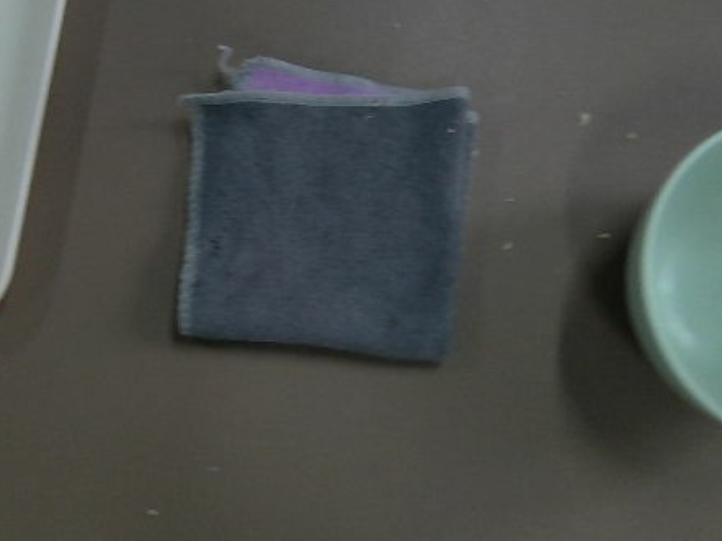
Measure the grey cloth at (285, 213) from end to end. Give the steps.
Actual size ≈ 12.3 cm
Endpoints: (190, 206), (461, 226)
Size in the image = √((461 − 190)² + (226 − 206)²) = 272 px
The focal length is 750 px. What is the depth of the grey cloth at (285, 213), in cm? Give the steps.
Depth = focal length × actual size ÷ size in the image = 750 × 12.3 ÷ 272 = 33.9 cm
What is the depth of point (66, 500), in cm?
33.2
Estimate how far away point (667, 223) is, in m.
0.340
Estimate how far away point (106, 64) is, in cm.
36.0
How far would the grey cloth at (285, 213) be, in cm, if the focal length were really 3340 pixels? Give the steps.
Depth = focal length × actual size ÷ size in the image = 3340 × 12.3 ÷ 272 = 151.0 cm
